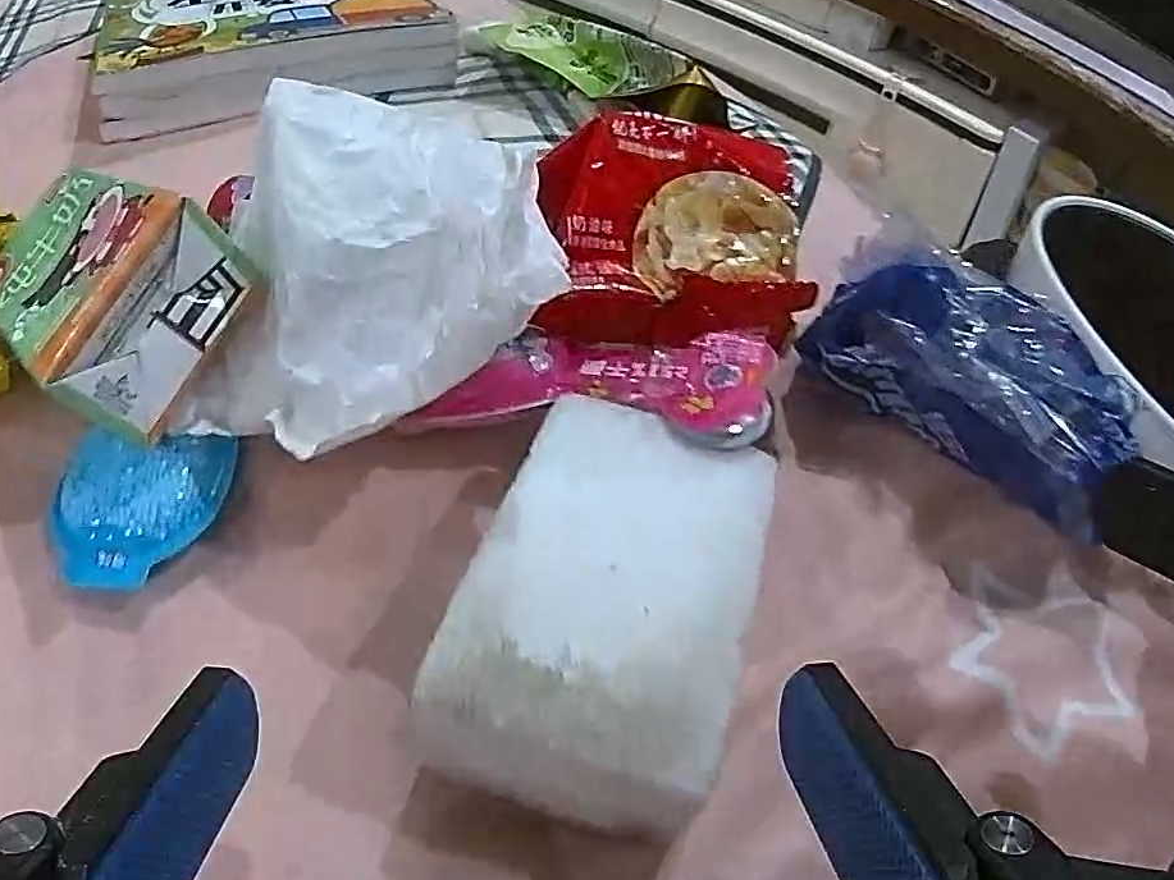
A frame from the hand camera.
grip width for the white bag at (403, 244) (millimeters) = 57
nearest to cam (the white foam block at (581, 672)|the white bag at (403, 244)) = white foam block
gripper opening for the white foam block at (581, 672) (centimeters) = 5
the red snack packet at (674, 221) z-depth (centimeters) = 19
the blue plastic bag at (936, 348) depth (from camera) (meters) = 0.17
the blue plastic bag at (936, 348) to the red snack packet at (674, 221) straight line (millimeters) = 73
